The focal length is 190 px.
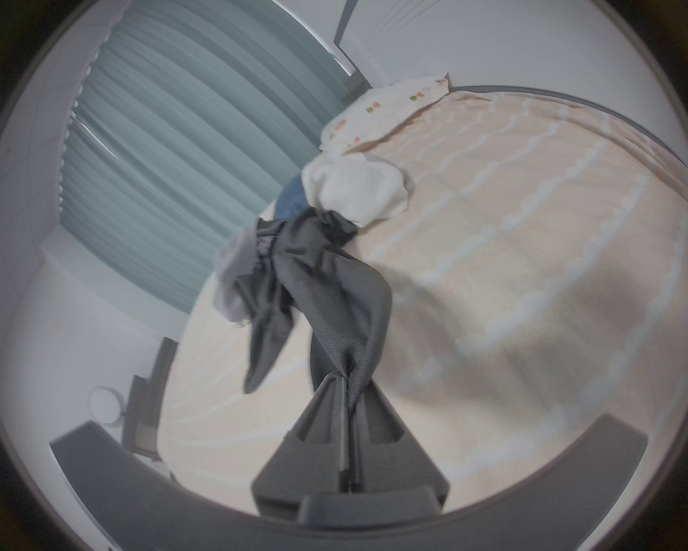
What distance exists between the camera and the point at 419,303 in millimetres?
161

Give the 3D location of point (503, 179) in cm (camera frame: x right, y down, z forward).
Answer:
(18.4, -11.1, 15.6)

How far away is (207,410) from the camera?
32.2 cm

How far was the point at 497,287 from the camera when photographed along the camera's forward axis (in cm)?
12.0

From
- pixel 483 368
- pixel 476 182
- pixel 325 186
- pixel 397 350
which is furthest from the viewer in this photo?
pixel 325 186

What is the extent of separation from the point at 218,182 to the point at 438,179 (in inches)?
63.85

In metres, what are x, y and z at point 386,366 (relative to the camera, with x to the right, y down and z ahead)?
(0.038, 0.079, 0.150)

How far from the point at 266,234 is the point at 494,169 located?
404 millimetres

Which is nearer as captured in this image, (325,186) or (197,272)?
(325,186)

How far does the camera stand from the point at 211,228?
1.473 meters

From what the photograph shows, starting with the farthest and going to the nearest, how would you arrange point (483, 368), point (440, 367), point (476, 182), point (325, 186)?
point (325, 186) → point (476, 182) → point (440, 367) → point (483, 368)

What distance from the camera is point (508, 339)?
3.87 inches

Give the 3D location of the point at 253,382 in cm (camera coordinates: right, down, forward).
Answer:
(-14.1, 16.8, 25.1)

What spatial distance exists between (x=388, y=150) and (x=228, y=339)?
61.0cm

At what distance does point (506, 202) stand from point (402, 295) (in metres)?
0.147

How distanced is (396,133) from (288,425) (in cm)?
64.5

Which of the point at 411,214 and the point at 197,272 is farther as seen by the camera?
the point at 197,272

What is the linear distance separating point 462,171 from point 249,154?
1.465 m

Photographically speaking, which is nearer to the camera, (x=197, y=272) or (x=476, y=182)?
(x=476, y=182)

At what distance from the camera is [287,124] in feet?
3.421

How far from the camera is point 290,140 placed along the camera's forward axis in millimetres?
1126

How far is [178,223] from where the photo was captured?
135.2 centimetres

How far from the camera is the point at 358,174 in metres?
0.234
